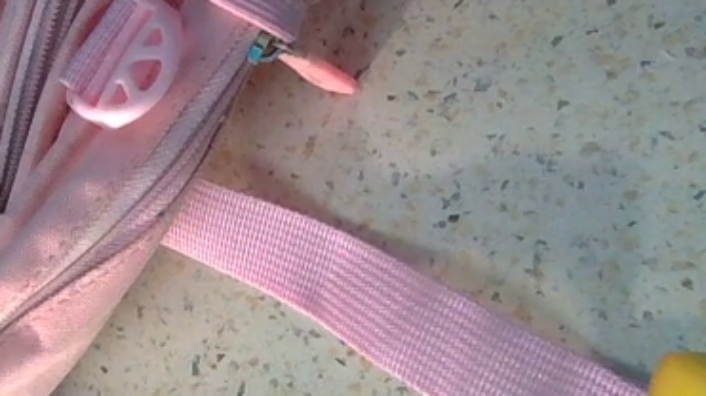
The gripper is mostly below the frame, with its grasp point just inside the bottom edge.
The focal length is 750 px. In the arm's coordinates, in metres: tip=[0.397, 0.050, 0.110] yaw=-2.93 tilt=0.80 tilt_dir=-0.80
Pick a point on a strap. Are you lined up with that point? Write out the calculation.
Strap: at (404, 330)
Spot straight below the gripper: (475, 334)
Offset right in the picture: about -0.017 m
Offset up in the picture: about 0.001 m
Picture right, in the arm's axes = (cos(yaw), sin(yaw)) = (cos(-2.93), sin(-2.93)) = (-0.978, -0.210)
Picture up, in the arm's axes = (-sin(yaw), cos(yaw)) = (0.210, -0.978)
Move = offset right * picture right + offset up * picture up = -0.017 * (-0.978, -0.210) + 0.001 * (0.210, -0.978) = (0.017, 0.003) m
Target = tip + move = (0.397, 0.050) + (0.017, 0.003) = (0.414, 0.053) m
Distance to move = sqrt(0.017^2 + 0.003^2) = 0.017 m
Lined up (within 0.02 m)? 0.017 < 0.02, so yes
